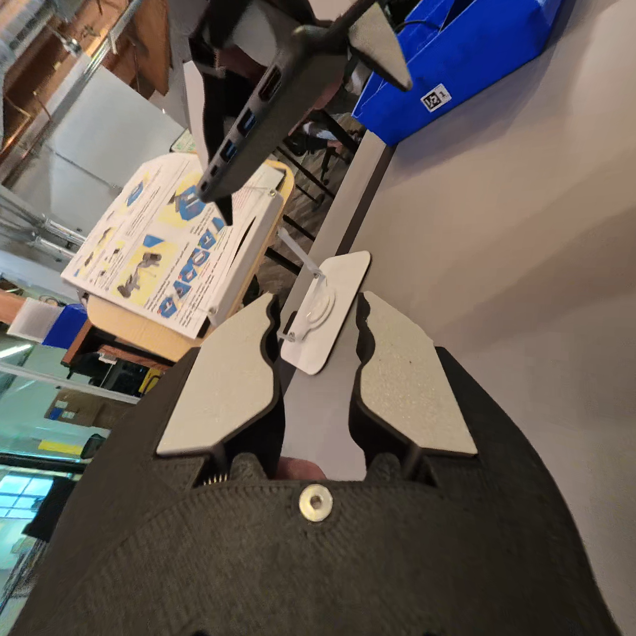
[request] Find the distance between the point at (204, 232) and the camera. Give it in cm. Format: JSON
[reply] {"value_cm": 40.6}
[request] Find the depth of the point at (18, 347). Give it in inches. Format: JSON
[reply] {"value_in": 182.0}
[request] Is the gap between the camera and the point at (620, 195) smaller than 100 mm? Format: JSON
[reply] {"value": false}
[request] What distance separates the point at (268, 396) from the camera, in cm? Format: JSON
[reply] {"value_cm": 7.4}
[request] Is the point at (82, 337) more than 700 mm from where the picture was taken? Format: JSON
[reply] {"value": true}
